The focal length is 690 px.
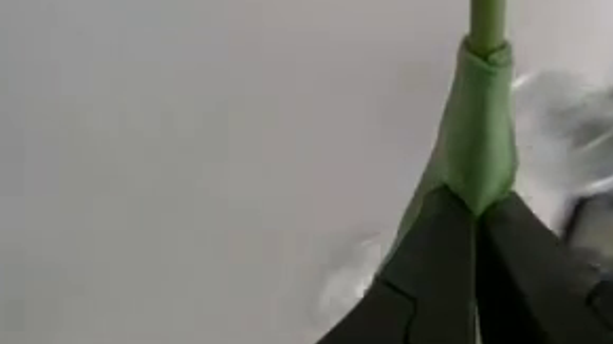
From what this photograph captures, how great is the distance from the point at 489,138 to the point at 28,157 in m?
0.134

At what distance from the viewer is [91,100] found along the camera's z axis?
196 mm

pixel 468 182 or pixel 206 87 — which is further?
pixel 206 87

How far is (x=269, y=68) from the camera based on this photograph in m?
0.245

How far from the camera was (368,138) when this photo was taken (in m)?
0.310

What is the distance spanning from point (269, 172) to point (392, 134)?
8.2 centimetres

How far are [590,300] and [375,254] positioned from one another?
0.934 feet

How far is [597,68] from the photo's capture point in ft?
1.748

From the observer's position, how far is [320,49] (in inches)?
10.34

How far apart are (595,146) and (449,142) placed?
343 mm

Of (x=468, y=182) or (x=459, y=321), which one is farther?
(x=468, y=182)

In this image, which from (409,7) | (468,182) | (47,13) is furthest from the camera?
(409,7)

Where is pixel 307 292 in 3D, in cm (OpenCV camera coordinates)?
(0.2, 5.3, 31.4)

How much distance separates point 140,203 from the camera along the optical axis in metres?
0.222

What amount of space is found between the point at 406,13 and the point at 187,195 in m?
0.130

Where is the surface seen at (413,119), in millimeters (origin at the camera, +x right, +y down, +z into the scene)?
(54, -26, 335)

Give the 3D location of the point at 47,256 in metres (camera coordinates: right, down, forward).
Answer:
(-0.070, 0.022, 0.203)

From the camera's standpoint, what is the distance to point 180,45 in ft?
0.698

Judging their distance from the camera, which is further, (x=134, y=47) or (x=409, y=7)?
(x=409, y=7)

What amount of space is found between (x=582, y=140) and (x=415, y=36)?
0.524 ft

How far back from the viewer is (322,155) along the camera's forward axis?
0.943ft

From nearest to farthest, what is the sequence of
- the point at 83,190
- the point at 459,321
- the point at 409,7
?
the point at 459,321 < the point at 83,190 < the point at 409,7

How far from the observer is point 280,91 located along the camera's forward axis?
25.3 centimetres
